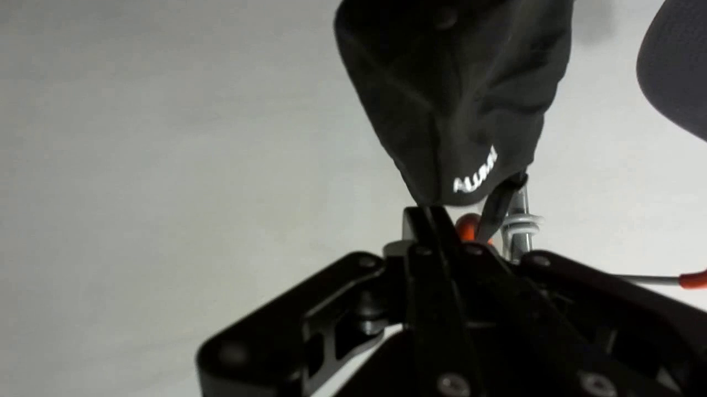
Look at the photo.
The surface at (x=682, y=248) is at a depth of 68.1 cm.
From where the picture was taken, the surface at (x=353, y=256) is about 12.2 cm away.
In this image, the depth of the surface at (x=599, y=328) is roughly 11.2 cm.
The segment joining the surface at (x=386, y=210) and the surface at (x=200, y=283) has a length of 37.3 cm.
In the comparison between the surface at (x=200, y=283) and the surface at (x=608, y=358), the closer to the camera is the surface at (x=608, y=358).
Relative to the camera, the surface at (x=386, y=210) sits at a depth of 75.7 cm.
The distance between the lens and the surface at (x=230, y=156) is 81.9 cm.
